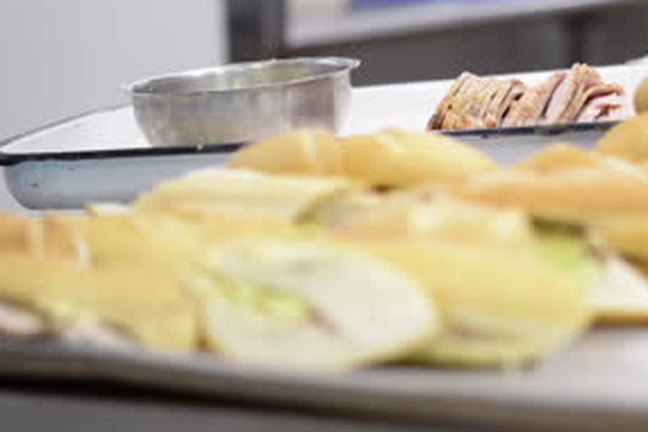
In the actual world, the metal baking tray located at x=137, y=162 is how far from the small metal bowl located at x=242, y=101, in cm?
roughly 10.6 centimetres
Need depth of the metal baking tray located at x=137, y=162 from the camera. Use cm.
roughly 139.3 centimetres
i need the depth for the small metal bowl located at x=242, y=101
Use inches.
roughly 58.0 inches
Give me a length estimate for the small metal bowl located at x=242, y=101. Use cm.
roughly 14.1 centimetres
